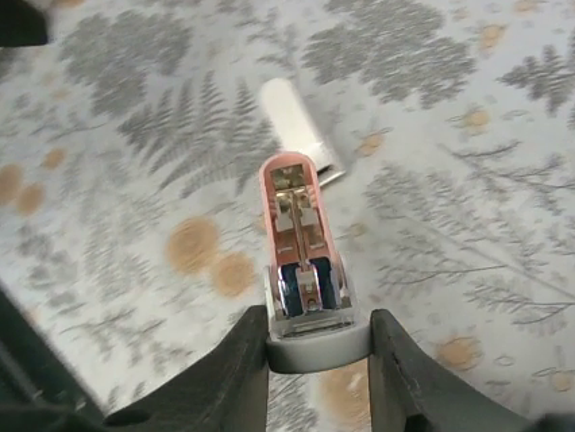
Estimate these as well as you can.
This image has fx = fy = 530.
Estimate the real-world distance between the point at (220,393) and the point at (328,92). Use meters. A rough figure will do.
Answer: 0.29 meters
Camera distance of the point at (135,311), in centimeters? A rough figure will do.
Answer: 35 centimeters
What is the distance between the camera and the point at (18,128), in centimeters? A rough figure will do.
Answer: 49 centimeters
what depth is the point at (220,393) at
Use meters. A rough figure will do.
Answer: 0.09 meters
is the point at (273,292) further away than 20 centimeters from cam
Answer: No
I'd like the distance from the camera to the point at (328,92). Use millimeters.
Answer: 352 millimeters
